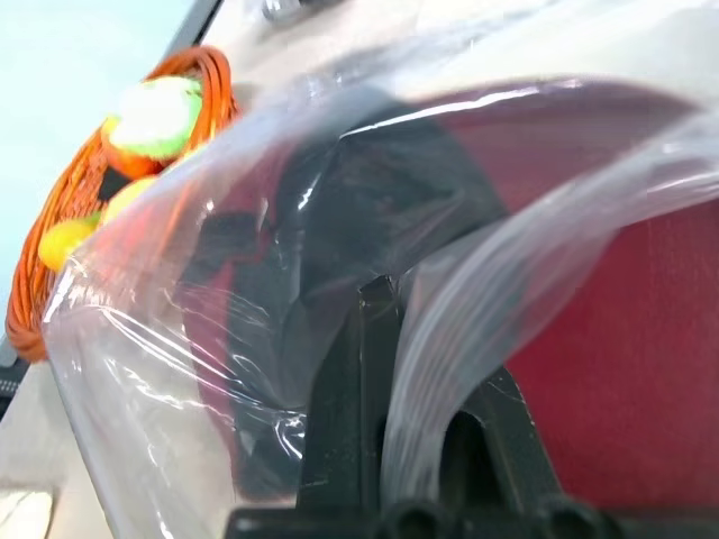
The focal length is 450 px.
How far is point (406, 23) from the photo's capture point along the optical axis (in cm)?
32.4

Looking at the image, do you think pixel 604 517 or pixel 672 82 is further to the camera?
pixel 672 82

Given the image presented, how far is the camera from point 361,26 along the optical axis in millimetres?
358

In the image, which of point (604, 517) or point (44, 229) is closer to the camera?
point (604, 517)

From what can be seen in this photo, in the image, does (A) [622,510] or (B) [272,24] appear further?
(B) [272,24]

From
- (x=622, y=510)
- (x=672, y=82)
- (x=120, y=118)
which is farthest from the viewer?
(x=120, y=118)

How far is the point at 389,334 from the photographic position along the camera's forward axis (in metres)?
0.078

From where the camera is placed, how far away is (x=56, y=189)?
0.431 m

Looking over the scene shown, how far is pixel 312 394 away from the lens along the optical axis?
69mm

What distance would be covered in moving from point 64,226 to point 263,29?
0.930 ft

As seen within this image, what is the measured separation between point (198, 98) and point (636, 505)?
1.141 ft

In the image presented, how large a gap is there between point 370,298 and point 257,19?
450 millimetres

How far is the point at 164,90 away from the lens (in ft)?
1.085

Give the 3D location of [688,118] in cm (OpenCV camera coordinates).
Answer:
(10.7, -5.0, 14.1)

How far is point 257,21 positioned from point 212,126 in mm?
221

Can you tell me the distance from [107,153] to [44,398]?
0.823 feet

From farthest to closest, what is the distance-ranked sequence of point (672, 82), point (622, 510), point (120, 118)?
point (120, 118)
point (672, 82)
point (622, 510)

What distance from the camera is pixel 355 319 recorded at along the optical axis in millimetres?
82

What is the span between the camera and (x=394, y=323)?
0.081m

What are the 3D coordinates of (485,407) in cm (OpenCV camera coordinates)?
(1.9, 2.0, 6.6)

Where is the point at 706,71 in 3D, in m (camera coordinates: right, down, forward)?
(0.139, -0.081, 0.175)

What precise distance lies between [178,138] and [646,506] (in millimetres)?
332

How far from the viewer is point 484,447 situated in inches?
2.41
